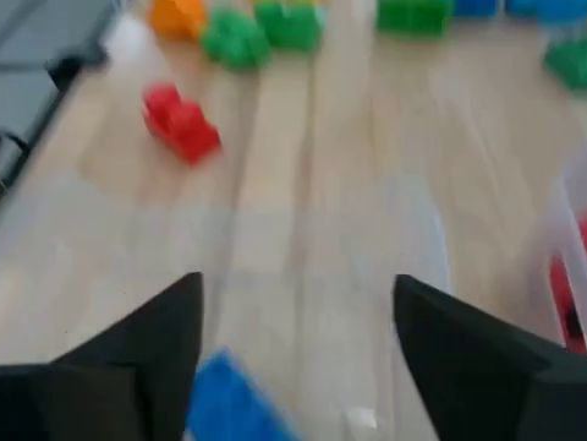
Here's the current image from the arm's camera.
Which of the surface at 456,184 and the surface at 316,384 is at the greater distance from the camera?
A) the surface at 456,184 B) the surface at 316,384
A)
How much farther than the surface at 168,379 is the surface at 406,177 from the camera?
A) 200 mm B) 137 mm
A)
the camera and the surface at 333,109 less than 200 mm apart?
A) Yes B) No
B)
